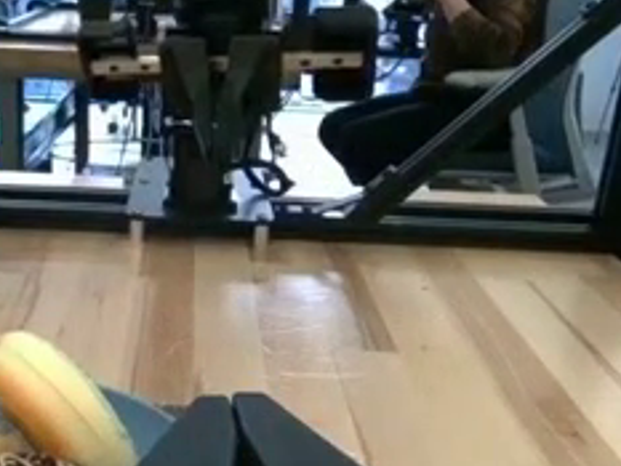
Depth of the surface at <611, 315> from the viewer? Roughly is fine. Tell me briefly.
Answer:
Along the camera's viewing axis, the surface at <611, 315> is 67 cm out.
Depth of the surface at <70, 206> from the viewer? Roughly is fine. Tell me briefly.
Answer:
Along the camera's viewing axis, the surface at <70, 206> is 75 cm out.
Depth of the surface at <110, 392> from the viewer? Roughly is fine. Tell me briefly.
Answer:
Along the camera's viewing axis, the surface at <110, 392> is 41 cm out.
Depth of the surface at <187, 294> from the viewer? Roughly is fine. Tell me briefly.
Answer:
Along the camera's viewing axis, the surface at <187, 294> is 63 cm out.
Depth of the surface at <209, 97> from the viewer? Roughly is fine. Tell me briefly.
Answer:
Along the camera's viewing axis, the surface at <209, 97> is 52 cm out.
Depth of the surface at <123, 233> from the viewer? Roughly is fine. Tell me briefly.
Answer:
Along the camera's viewing axis, the surface at <123, 233> is 74 cm out.
